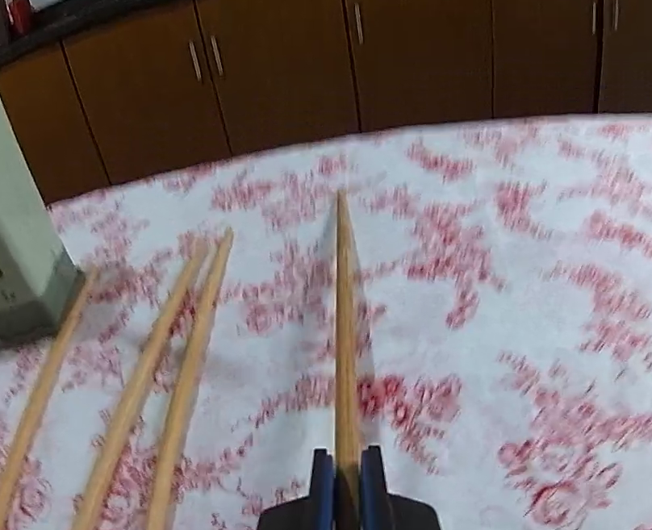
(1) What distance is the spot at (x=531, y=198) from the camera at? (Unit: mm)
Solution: Estimated at 273 mm.
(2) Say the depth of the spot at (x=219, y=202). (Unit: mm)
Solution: It's about 315 mm away.
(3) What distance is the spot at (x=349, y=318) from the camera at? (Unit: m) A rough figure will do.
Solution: Looks like 0.20 m.
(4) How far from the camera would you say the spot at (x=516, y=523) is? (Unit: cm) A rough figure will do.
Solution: That's 13 cm.
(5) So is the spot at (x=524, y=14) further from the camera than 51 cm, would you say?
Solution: yes
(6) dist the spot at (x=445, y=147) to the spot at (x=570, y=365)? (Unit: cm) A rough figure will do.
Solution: Around 21 cm, point to point.
